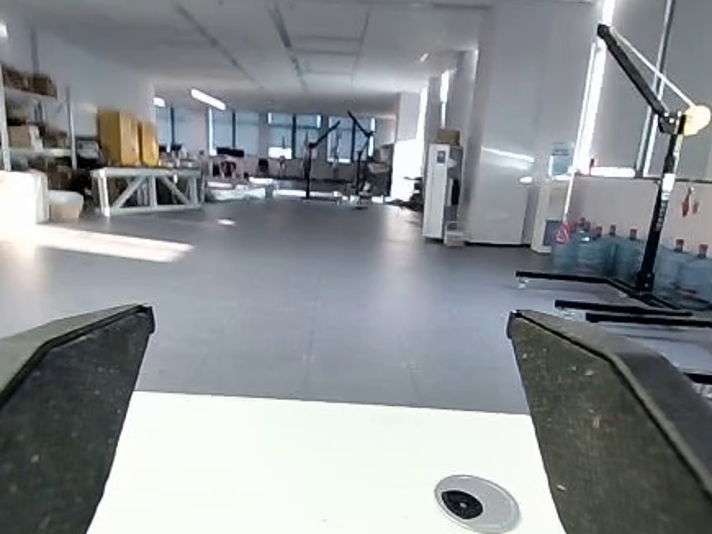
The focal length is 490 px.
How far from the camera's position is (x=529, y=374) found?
93 millimetres

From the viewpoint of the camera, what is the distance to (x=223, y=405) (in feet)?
1.460

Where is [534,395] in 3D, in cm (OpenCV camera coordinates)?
(3.3, 2.4, 9.3)

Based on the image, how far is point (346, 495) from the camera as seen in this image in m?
0.346

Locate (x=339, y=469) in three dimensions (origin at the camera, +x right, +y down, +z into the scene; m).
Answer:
(-0.013, 0.154, 0.374)

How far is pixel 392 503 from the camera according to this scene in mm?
342

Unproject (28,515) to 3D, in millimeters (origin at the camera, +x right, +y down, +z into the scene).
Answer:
(-43, 32, 63)

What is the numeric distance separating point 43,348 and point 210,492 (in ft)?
1.031

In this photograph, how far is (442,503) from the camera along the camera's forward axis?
0.346 m

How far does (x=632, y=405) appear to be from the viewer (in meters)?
0.071

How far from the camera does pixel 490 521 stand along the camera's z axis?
33.3cm

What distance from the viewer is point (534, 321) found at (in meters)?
0.093

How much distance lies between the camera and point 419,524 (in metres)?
0.325
